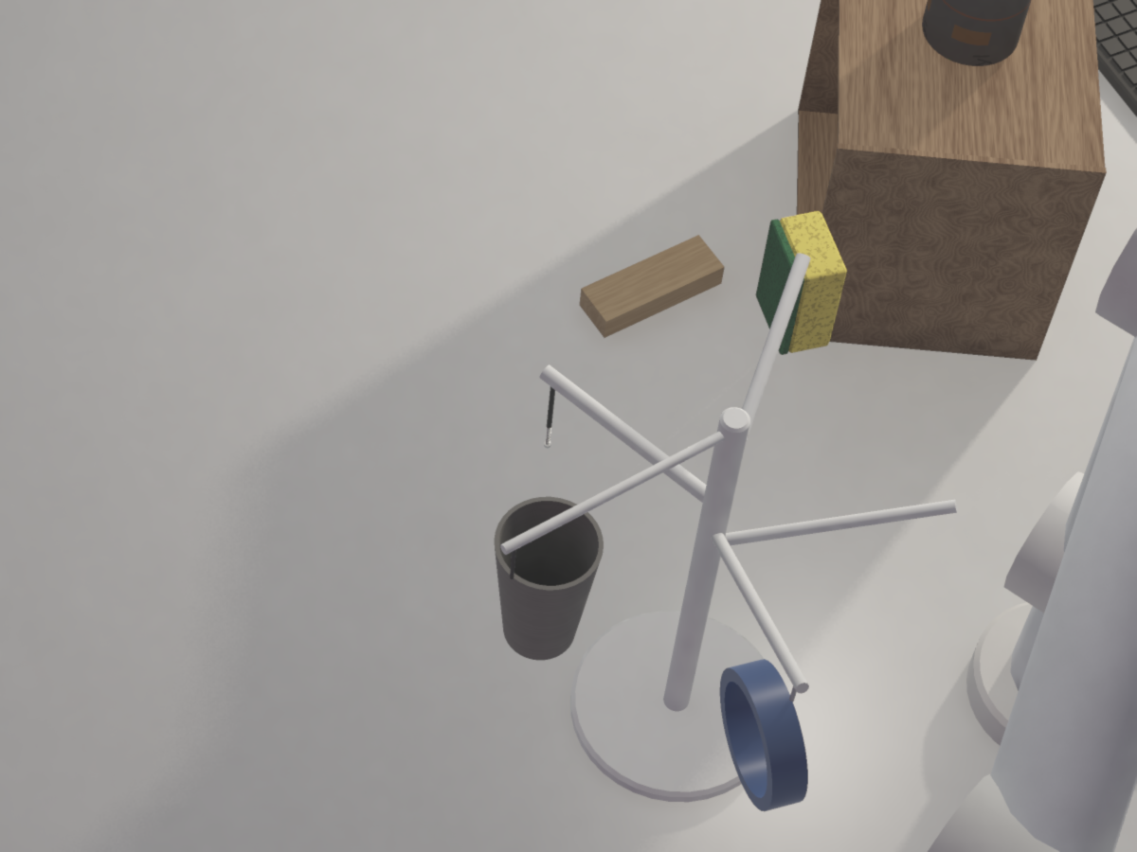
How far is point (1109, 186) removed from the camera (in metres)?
2.20

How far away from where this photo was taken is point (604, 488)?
78.28 inches

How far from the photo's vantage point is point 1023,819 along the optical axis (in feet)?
4.41

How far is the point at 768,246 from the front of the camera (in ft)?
5.66

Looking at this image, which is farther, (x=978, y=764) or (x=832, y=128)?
(x=832, y=128)

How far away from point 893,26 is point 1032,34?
109mm

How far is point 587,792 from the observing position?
183.9cm

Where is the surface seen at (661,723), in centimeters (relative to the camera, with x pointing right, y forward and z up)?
(6.9, 185.9, -22.0)

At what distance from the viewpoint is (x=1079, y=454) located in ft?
6.68

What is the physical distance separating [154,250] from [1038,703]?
3.246ft

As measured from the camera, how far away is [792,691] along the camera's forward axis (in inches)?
61.26

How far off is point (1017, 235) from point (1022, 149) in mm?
84

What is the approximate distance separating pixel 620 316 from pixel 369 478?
251 millimetres

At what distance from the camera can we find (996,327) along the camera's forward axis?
2.05m

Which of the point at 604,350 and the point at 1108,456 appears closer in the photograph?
the point at 1108,456

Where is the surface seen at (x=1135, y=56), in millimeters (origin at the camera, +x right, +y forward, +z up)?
(511, 2266, 334)

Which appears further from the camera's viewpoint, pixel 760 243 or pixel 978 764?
pixel 760 243
